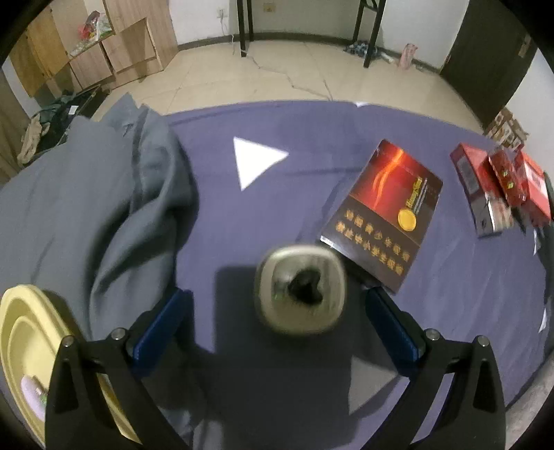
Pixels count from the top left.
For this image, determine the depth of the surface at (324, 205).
About 12.6cm from the camera.
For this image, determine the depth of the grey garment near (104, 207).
About 8.5cm from the camera.
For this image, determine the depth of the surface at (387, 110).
About 16.4cm from the camera.
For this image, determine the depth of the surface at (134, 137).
About 10.6cm from the camera.
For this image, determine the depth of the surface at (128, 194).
About 9.2cm from the camera.
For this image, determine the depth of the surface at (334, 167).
About 13.5cm from the camera.
